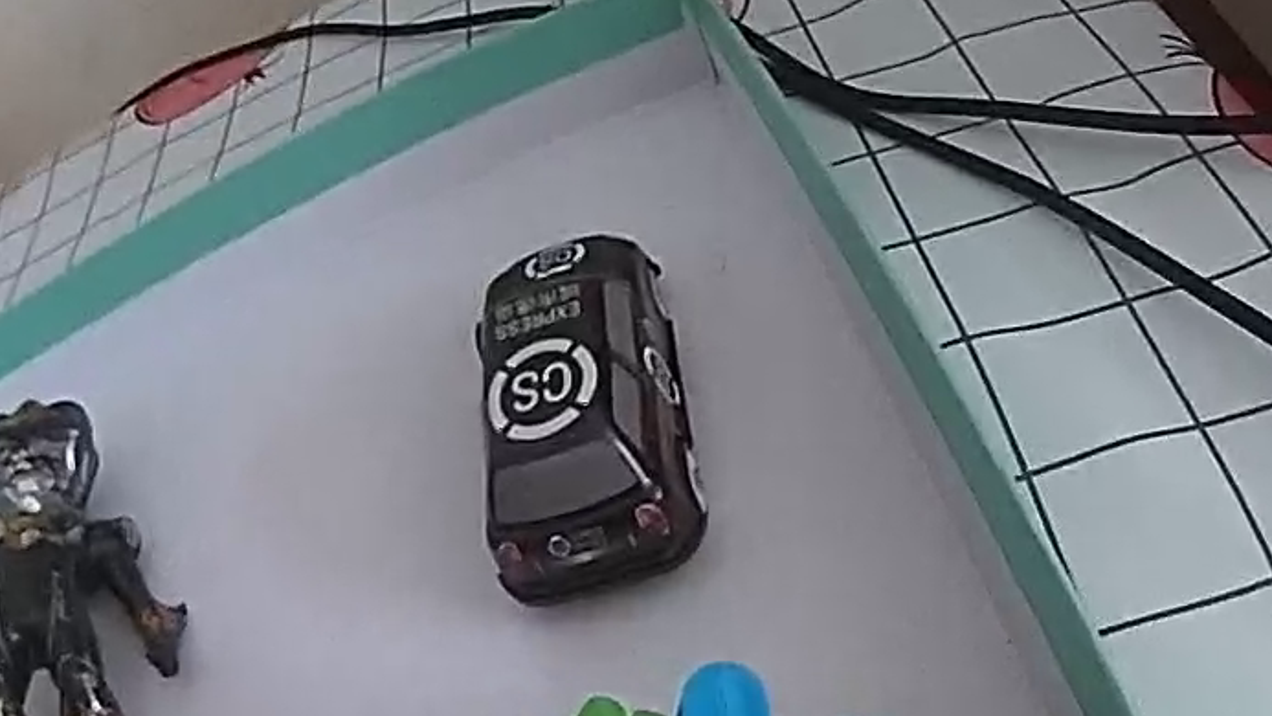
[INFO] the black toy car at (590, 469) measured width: 32 millimeters
